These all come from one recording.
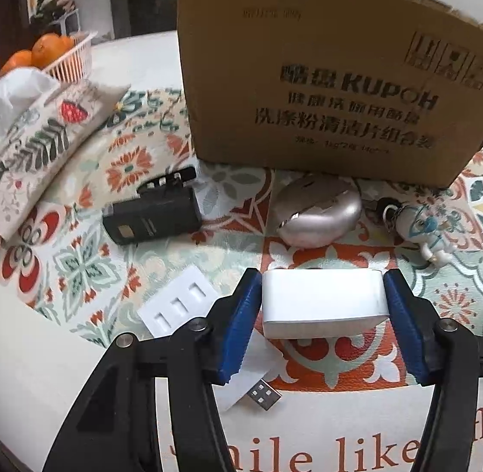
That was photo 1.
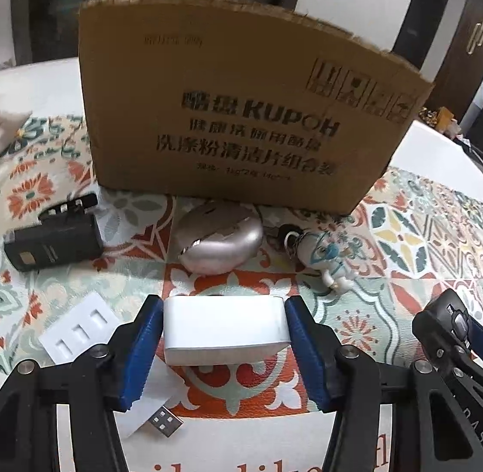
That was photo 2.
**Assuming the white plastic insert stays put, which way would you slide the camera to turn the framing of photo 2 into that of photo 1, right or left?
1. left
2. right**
1

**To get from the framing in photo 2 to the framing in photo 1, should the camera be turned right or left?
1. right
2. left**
2

